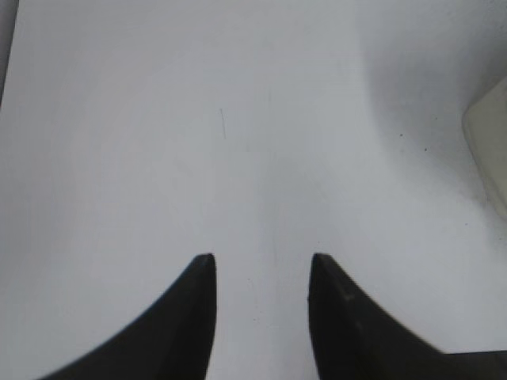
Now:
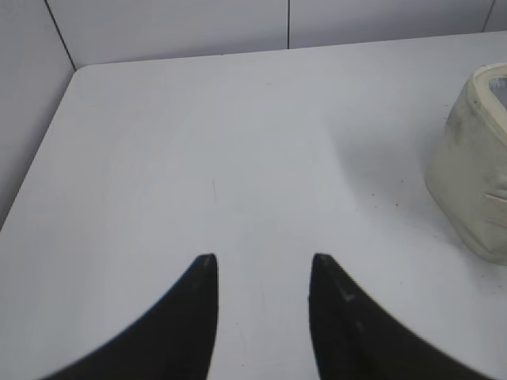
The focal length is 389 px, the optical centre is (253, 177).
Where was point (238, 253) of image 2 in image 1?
[252, 204]
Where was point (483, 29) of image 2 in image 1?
out of view
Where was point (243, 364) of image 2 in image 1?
[257, 321]
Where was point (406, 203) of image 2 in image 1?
[437, 149]
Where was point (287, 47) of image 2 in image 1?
out of view
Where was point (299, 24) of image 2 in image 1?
out of view
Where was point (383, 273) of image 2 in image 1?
[399, 232]
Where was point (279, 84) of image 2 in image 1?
out of view
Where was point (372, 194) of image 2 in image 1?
[401, 135]
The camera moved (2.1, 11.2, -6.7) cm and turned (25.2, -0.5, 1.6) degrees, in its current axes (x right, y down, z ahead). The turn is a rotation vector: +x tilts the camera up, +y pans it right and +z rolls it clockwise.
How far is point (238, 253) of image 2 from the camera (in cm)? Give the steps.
In image 1: (252, 204)
Lens distortion: small
With the camera's turn undone = (252, 204) rotated by (-25.2, 0.5, -1.6) degrees = (259, 394)
Disparity in y = 394 - 253 = 141 px
Pixels from centre = 394 - 177 = 217 px
Depth = (focal length × move down - pixels from centre × move ahead) / disparity = (389 × 11.2 - 217 × (-6.7)) / 141 = (4356.8 - (-1453.9)) / 141 = 5810.7 / 141 = 41.2 cm
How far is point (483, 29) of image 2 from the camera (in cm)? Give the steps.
In image 1: out of view, so can't triangulate
Depth ≈ 79.0 cm
